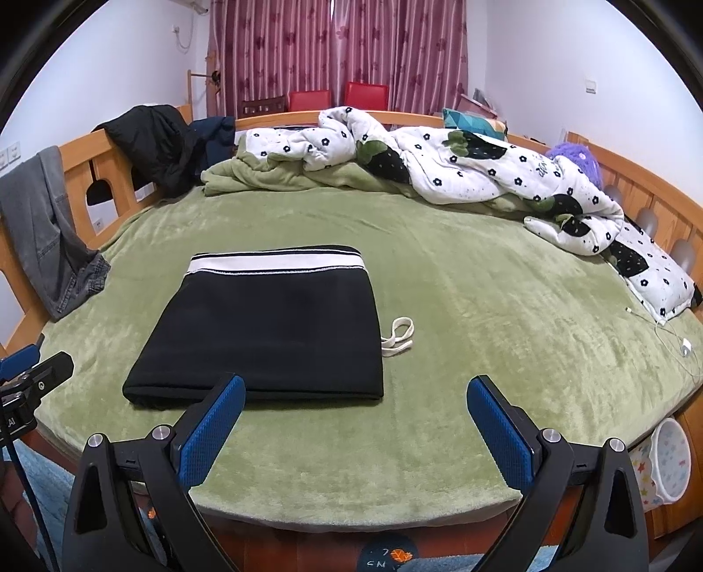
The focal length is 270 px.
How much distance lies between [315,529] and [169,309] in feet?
1.192

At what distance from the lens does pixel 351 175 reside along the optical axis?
795 mm

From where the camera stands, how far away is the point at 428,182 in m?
0.720

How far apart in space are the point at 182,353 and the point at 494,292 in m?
0.507

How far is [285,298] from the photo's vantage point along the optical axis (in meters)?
0.362

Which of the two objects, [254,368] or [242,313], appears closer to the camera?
[254,368]

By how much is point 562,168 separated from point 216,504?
1.086m

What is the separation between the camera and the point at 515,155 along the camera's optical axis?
2.168 ft

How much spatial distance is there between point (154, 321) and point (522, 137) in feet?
5.043

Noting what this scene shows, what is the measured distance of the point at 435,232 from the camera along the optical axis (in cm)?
61.8

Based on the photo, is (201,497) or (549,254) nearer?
(201,497)

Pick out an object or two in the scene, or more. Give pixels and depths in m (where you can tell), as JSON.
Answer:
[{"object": "charging cable", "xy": [686, 347]}, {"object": "white drawstring", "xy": [397, 336], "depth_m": 0.369}, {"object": "crumpled flowered quilt", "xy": [461, 162], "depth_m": 0.717}, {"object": "black pants", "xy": [272, 334], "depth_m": 0.320}]

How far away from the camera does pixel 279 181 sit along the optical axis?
811 millimetres

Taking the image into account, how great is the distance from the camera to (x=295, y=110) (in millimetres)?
1825

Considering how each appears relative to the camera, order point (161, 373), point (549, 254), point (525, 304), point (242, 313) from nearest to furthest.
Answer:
point (161, 373), point (242, 313), point (525, 304), point (549, 254)

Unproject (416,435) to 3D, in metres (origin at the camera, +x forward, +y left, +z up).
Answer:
(0.261, -0.064, -0.145)

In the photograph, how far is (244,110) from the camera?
184.4cm

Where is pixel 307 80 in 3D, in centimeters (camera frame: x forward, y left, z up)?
(174.9, 42.5, 189.1)
